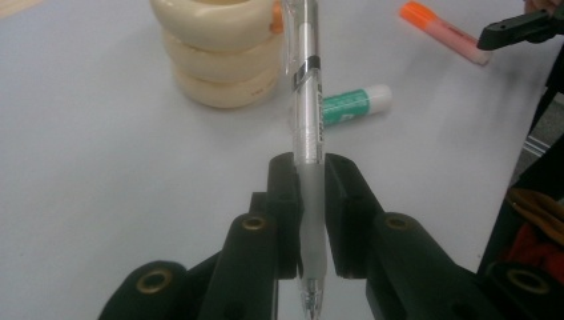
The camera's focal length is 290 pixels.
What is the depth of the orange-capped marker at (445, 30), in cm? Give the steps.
Actual span ≈ 2.4 cm
Edges: (439, 42), (450, 24)
Apparent span = √((450 - 439)² + (42 - 24)²) = 21 px
Depth = focal length × actual span / apparent span = 290 × 2.4 / 21 = 33.1 cm
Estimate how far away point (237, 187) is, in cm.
23.3
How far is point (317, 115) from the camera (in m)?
0.090
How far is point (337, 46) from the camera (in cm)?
33.0
